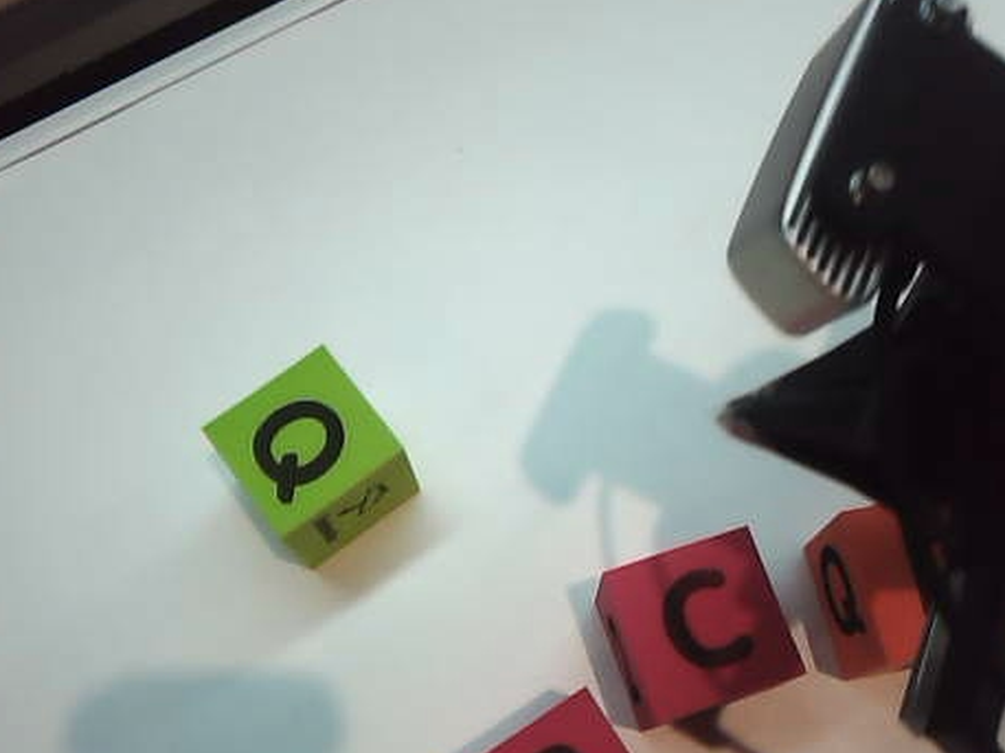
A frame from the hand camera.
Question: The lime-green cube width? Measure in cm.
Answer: 5.0 cm.

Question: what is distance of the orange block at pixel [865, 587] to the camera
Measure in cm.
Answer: 32.0 cm.

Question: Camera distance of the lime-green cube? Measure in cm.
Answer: 34.1 cm.

